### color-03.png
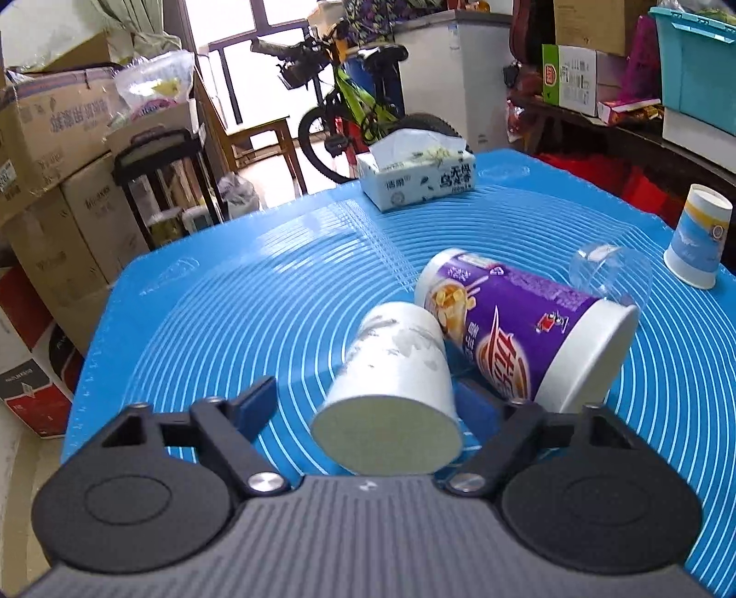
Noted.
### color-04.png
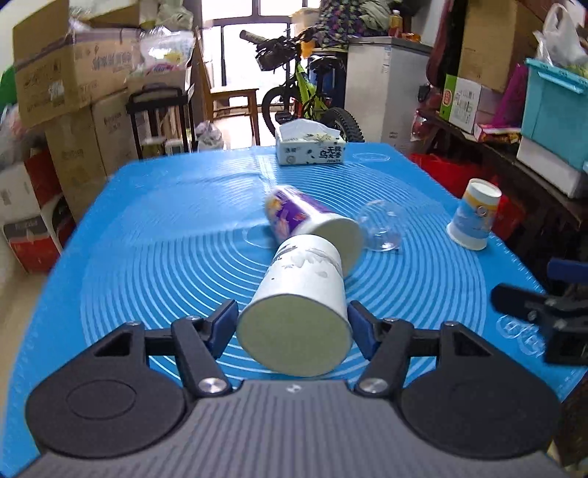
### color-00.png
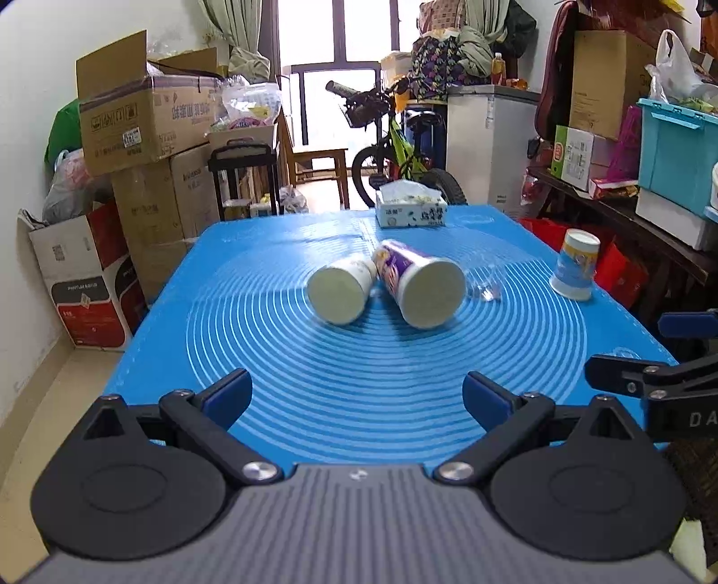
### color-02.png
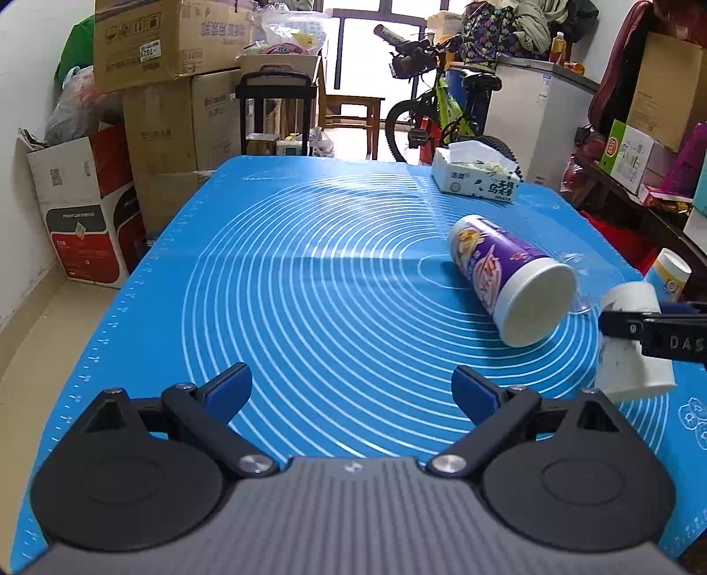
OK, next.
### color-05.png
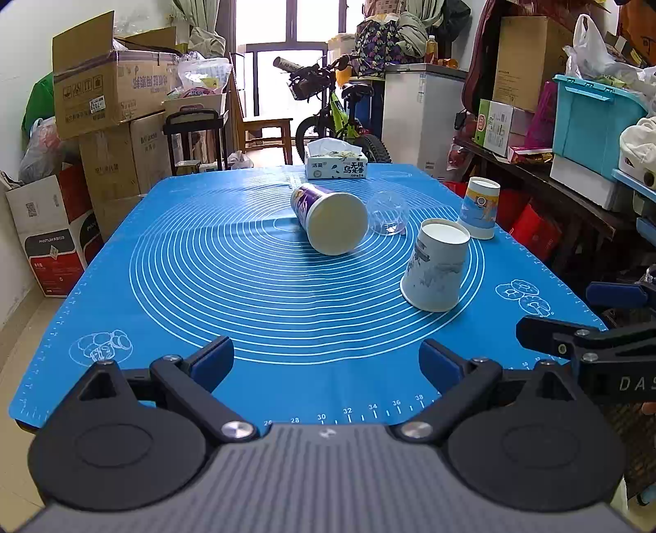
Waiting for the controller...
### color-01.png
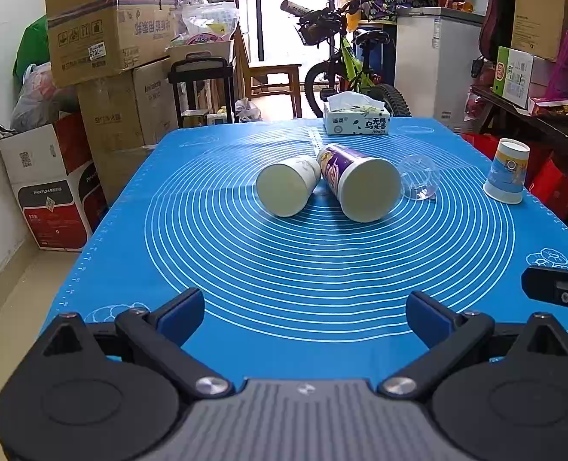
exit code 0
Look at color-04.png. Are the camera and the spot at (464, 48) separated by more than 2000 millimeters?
No.
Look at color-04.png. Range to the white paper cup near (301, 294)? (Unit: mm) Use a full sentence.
The distance between the lens and the white paper cup near (301, 294) is 121 millimeters.
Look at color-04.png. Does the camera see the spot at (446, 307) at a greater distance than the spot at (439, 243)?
No.
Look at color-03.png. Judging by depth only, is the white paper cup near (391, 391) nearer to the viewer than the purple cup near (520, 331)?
Yes.
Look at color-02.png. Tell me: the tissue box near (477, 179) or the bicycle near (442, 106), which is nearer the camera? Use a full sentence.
Of the tissue box near (477, 179) and the bicycle near (442, 106), the camera is closer to the tissue box.
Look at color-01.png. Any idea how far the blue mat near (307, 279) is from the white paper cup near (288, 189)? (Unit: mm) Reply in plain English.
Straight-line distance, the blue mat near (307, 279) to the white paper cup near (288, 189): 122 millimeters.
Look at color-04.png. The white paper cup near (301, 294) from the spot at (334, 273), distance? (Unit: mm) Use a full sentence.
distance from the white paper cup near (301, 294) to the spot at (334, 273) is roughly 41 millimeters
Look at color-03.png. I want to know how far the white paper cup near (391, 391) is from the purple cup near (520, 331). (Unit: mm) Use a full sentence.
The purple cup near (520, 331) lies at a distance from the white paper cup near (391, 391) of about 70 millimeters.
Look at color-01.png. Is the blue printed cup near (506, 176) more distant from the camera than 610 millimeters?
No.
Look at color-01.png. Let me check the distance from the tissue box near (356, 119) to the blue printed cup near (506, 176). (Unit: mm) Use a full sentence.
In the real scene, the tissue box near (356, 119) and the blue printed cup near (506, 176) are separated by 336 millimeters, point to point.
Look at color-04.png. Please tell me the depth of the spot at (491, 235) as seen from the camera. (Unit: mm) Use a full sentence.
Along the camera's viewing axis, the spot at (491, 235) is 369 millimeters out.
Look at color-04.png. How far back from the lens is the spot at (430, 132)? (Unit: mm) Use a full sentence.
Looking through the camera, the spot at (430, 132) is about 1142 millimeters away.
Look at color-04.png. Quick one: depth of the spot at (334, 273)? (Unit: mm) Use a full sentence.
The distance from the camera to the spot at (334, 273) is 157 millimeters.
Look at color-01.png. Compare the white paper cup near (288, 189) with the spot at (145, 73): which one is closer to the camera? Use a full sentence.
Between the white paper cup near (288, 189) and the spot at (145, 73), the one that comes first in depth is the white paper cup near (288, 189).
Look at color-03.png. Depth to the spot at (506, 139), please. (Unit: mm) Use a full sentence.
The spot at (506, 139) appears at a camera distance of 1288 millimeters.
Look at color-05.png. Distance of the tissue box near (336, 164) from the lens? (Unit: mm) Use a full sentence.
The distance between the lens and the tissue box near (336, 164) is 648 millimeters.
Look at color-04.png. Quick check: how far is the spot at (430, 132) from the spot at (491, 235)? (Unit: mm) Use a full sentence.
A string stretched from the spot at (430, 132) to the spot at (491, 235) would measure 988 millimeters.
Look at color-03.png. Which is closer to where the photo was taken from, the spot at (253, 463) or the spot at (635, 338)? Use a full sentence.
Comparing the spot at (253, 463) with the spot at (635, 338), the nearer to the camera is the spot at (253, 463).
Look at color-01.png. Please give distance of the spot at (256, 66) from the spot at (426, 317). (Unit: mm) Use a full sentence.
Taking depth into account, the spot at (256, 66) and the spot at (426, 317) are 2155 millimeters apart.
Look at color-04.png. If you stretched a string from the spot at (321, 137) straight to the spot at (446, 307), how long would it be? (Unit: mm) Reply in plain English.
Straight-line distance, the spot at (321, 137) to the spot at (446, 307): 393 millimeters.
